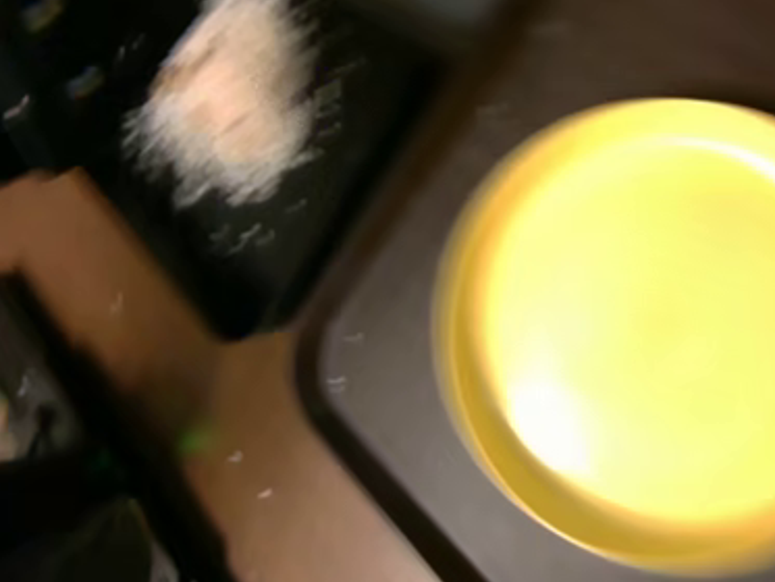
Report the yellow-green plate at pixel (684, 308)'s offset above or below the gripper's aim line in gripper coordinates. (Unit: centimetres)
down by 4.7 cm

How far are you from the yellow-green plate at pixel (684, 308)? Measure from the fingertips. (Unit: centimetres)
~20.9 cm

